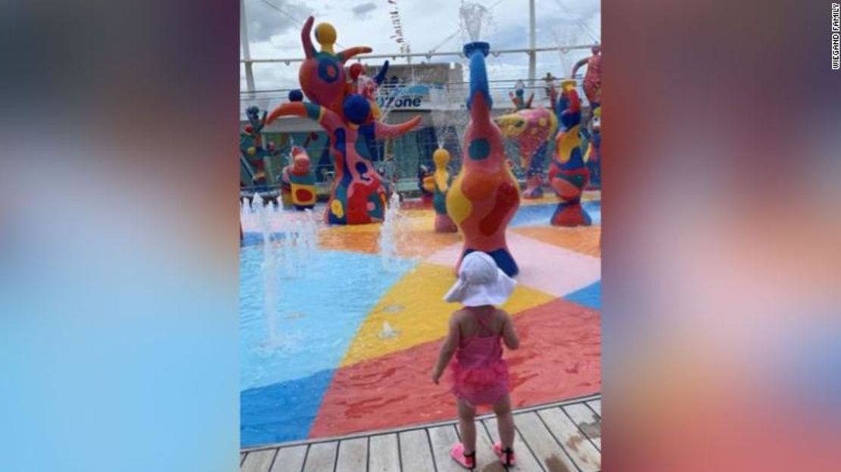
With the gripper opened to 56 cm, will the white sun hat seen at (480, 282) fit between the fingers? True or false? True.
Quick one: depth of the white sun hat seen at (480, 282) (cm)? 262 cm.
